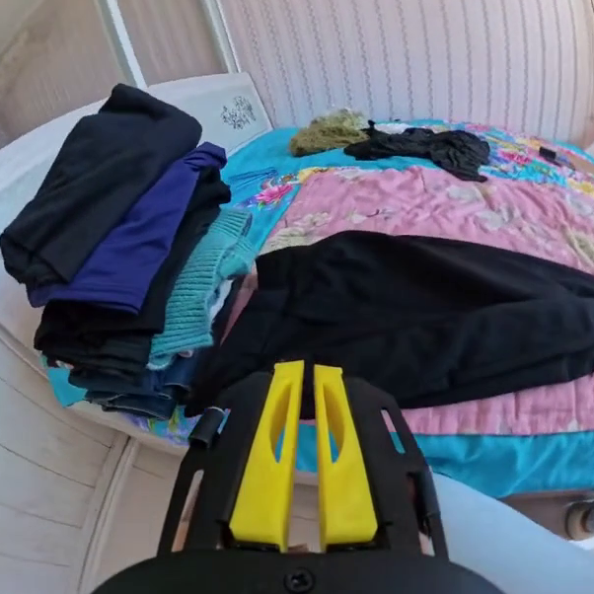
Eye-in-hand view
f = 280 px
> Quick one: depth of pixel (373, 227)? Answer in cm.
~62.9 cm
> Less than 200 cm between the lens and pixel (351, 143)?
Yes
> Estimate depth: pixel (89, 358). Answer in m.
~0.305 m
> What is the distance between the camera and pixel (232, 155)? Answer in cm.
~149.2 cm
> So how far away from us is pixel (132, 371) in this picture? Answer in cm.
~29.1 cm
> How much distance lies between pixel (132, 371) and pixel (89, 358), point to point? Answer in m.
~0.082 m
